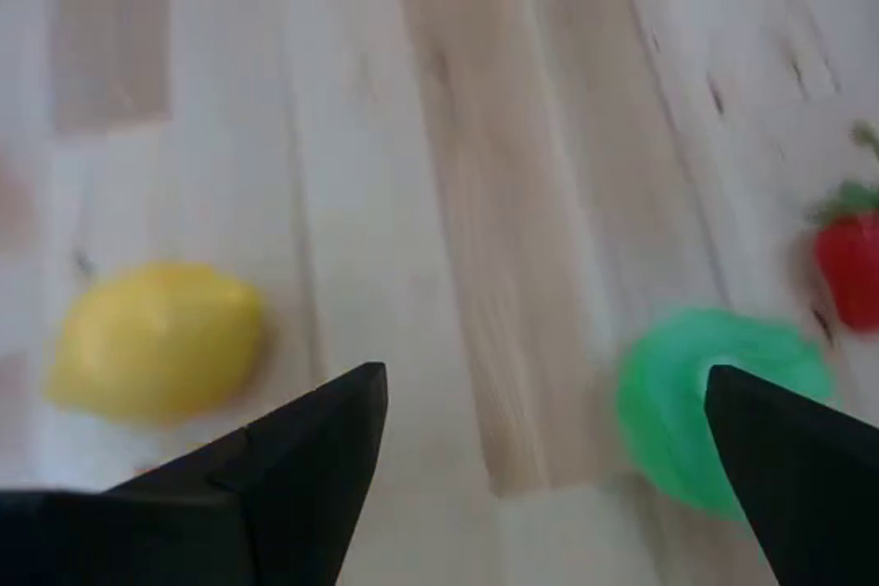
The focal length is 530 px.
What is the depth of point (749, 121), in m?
0.16
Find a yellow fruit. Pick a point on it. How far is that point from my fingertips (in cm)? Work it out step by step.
Where the fingertips would meet: at (550, 384), depth ≈ 10.9 cm
Yellow fruit: at (160, 341), depth ≈ 13.1 cm
Ahead = object depth − fingertip depth = 13.1 − 10.9 = 2.2 cm
Right of the fingertips ≈ -9.5 cm
Down from the fingertips ≈ -0.7 cm
Total distance = √(ahead² + right² + down²) = √(2.2² + (-9.5)² + (-0.7)²) = 9.8 cm
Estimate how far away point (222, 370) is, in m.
0.14
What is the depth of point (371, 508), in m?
0.15
